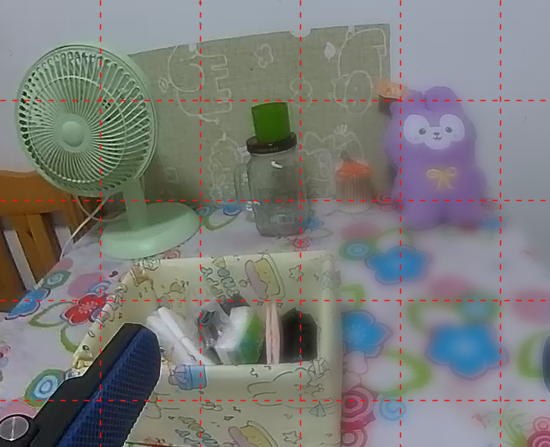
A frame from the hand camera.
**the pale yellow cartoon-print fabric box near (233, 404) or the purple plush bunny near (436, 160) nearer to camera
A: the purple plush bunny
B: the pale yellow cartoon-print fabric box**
B

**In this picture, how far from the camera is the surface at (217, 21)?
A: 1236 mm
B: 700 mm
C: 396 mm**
B

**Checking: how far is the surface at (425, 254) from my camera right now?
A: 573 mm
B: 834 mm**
A

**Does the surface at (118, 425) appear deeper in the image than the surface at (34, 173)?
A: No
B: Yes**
A

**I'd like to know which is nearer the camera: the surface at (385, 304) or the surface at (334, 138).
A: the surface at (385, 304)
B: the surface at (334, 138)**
A

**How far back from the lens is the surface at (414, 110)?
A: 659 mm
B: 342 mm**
A

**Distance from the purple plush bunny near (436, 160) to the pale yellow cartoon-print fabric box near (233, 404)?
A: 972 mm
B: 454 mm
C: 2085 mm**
B

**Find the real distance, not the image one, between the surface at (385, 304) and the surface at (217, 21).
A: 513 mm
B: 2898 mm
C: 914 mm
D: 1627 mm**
A

